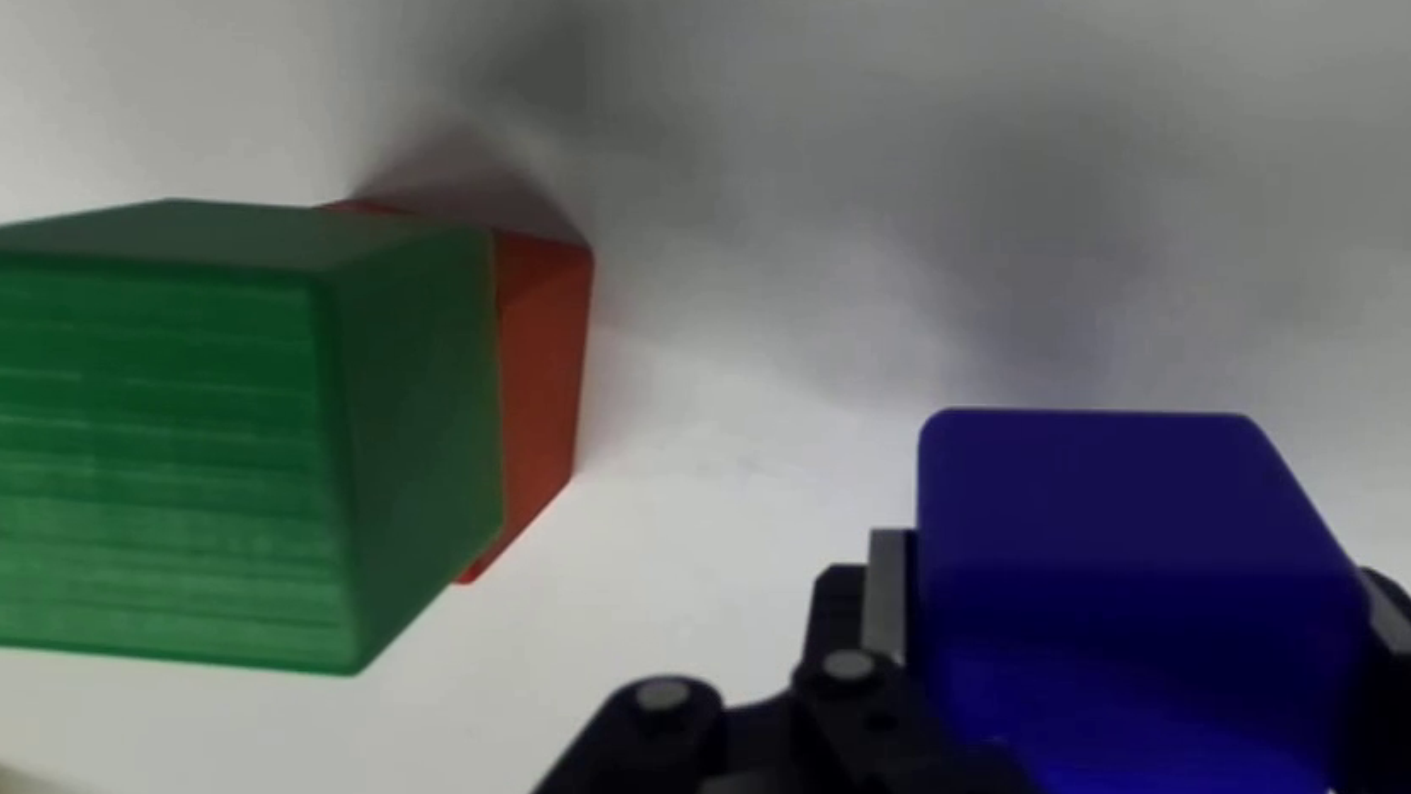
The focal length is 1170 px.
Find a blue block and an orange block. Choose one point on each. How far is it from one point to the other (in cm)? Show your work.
Blue block: pixel (1137, 588), depth ~ 13.5 cm
Orange block: pixel (547, 268), depth ~ 20.6 cm
Offset in the image plane ~ 10.0 cm
Depth offset = 20.6 - 13.5 = 7.1 cm
Total distance = sqrt(offset in the image plane**2 + depth offset**2) = sqrt(10.0**2 + 7.1**2) = 12.3 cm
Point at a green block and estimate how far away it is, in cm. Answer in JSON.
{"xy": [207, 367], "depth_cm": 12.8}
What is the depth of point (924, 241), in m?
0.219
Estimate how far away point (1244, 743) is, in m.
0.139
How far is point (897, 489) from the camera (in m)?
0.236
